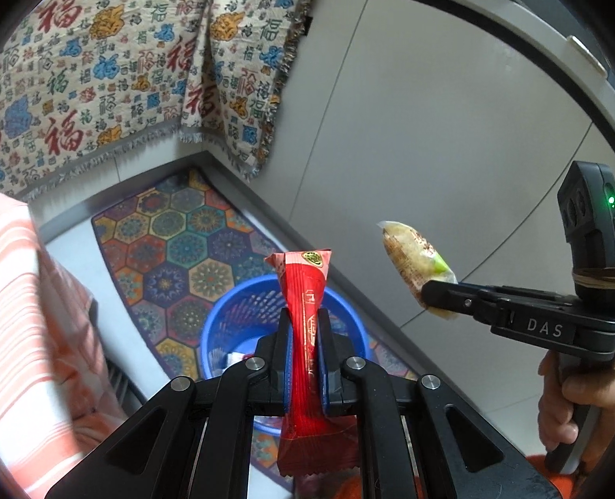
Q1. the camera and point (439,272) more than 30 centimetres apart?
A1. no

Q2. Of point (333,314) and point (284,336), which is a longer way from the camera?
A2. point (333,314)

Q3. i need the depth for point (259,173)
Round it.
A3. 67 centimetres

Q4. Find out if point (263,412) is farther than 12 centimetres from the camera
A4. no

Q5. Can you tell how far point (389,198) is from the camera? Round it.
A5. 44 centimetres

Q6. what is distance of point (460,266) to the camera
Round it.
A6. 39 centimetres

